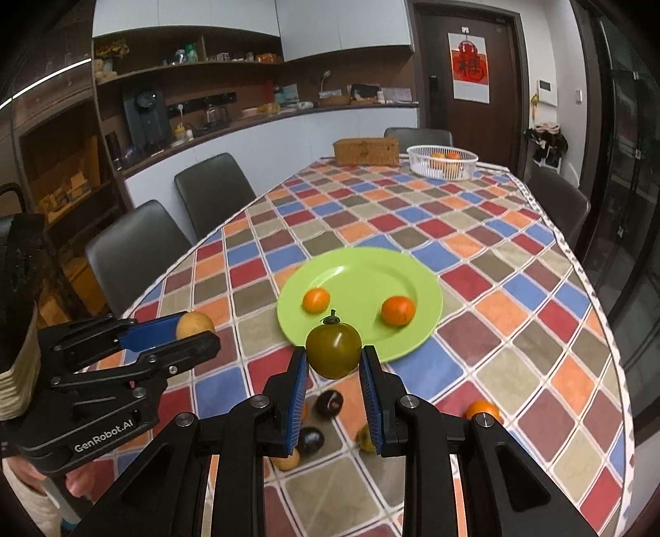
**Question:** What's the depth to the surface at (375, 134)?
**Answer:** 1703 mm.

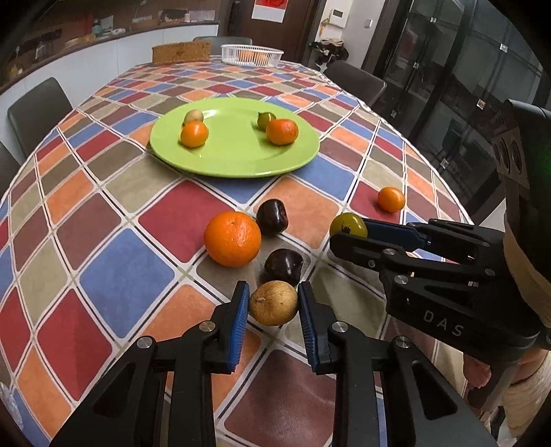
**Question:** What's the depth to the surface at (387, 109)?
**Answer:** 1400 mm.

